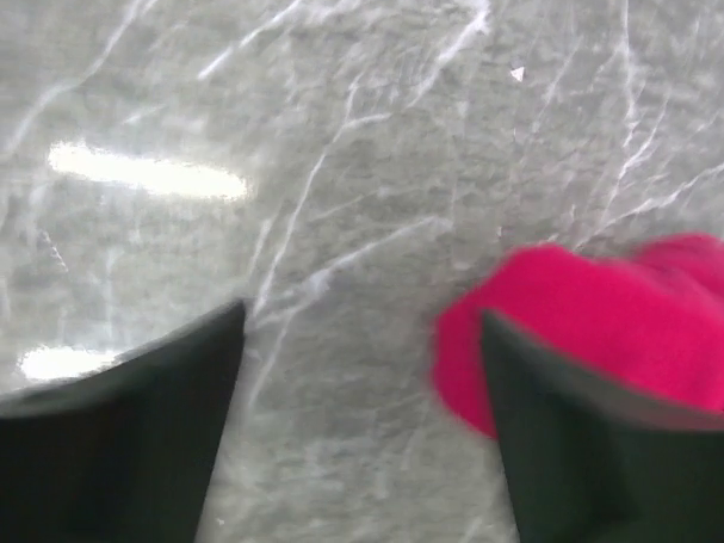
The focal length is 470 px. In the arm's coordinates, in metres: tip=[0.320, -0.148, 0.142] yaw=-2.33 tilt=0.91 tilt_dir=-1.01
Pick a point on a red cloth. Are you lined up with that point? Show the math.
Red cloth: pixel (666, 319)
Spot straight below the gripper: (305, 288)
Error right in the picture ≈ 0.152 m
Error up in the picture ≈ -0.009 m
Picture right, in the arm's axes = (cos(yaw), sin(yaw)) = (cos(-2.33), sin(-2.33)) = (-0.688, -0.725)
Picture up, in the arm's axes = (-sin(yaw), cos(yaw)) = (0.725, -0.688)
Move = error right × picture right + error up × picture up = 0.152 × (-0.688, -0.725) + (-0.009) × (0.725, -0.688) = (-0.111, -0.104) m
Target = tip + move = (0.320, -0.148) + (-0.111, -0.104) = (0.209, -0.252) m
Distance to move = √((-0.111)² + (-0.104)²) = 0.152 m
Lined up (within 0.02 m)? 0.152 ≥ 0.02, so no
